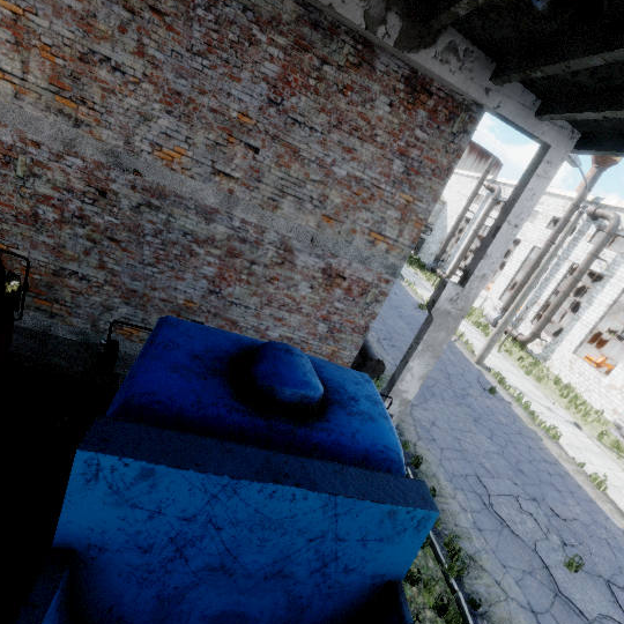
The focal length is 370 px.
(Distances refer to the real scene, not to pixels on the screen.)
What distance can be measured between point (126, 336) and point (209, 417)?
5420 mm

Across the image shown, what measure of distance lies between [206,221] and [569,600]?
1083 cm

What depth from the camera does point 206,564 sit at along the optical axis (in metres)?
2.75

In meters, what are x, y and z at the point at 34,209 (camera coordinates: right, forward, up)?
(-4.65, 6.54, 1.70)

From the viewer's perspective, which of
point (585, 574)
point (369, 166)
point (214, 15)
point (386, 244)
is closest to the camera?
point (214, 15)

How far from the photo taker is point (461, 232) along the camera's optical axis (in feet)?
144

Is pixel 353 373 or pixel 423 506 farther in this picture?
pixel 353 373

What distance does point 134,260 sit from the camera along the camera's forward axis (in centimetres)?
706

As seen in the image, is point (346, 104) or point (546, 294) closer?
point (346, 104)

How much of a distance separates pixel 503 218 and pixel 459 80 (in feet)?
8.02

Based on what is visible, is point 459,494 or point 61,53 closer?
point 61,53

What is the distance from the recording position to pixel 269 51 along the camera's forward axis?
5.95 m

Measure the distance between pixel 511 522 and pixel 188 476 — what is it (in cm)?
974

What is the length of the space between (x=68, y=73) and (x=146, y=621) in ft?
23.0

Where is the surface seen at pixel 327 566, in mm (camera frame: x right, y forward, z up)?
(132, 2979, -2143)

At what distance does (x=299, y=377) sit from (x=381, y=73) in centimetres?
536

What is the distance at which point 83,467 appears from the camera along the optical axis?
2376 millimetres

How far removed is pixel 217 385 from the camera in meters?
3.45

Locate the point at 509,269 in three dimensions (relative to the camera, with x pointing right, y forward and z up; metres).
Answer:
(17.16, 31.70, 3.62)

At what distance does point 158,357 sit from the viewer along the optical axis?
347cm

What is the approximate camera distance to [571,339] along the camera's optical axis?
24.0 metres

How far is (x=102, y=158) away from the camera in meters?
6.33

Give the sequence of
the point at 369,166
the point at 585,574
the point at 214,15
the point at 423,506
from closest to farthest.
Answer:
the point at 423,506 < the point at 214,15 < the point at 369,166 < the point at 585,574
